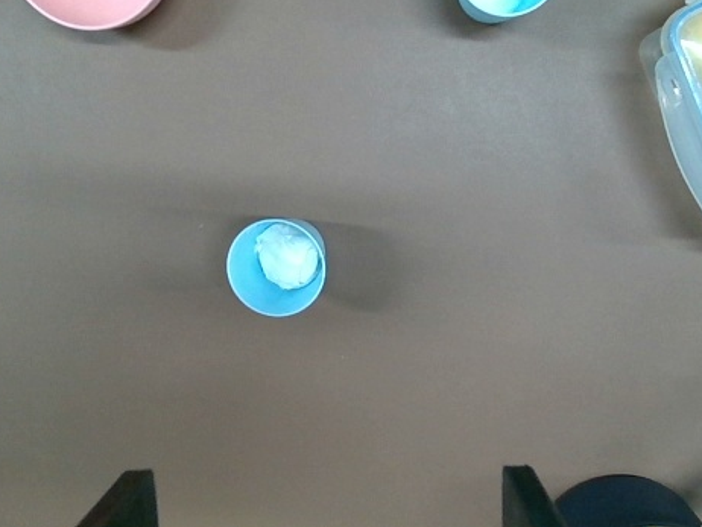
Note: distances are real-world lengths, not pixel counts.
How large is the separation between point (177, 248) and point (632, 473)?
47.9 cm

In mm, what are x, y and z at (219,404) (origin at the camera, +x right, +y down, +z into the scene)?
(-126, 136, 569)

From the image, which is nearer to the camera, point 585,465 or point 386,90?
point 386,90

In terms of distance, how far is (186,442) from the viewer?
581 millimetres

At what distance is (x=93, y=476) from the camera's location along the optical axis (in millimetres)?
598

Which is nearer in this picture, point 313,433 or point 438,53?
point 438,53

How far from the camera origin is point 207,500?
593mm

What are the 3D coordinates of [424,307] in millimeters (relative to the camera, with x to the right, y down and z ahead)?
(67, 40, 533)

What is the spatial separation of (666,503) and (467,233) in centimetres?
30.3

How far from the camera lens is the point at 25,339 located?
0.572 m

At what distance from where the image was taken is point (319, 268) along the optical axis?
19.37 inches

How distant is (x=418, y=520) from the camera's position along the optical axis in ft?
1.901

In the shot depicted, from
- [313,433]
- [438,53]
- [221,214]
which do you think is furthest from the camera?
[313,433]

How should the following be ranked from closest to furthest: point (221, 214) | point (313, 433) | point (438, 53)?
point (438, 53), point (221, 214), point (313, 433)

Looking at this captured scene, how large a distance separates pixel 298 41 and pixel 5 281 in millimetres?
354

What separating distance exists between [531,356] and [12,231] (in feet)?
1.612

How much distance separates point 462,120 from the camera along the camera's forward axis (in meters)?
0.496

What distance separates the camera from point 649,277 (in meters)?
0.510

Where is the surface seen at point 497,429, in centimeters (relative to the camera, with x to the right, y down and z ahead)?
(13.9, 15.7, 55.2)

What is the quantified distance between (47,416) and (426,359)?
37.7cm

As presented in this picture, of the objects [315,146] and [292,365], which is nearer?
[315,146]

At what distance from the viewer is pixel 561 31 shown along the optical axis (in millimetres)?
475

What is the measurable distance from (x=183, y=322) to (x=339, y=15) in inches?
12.11
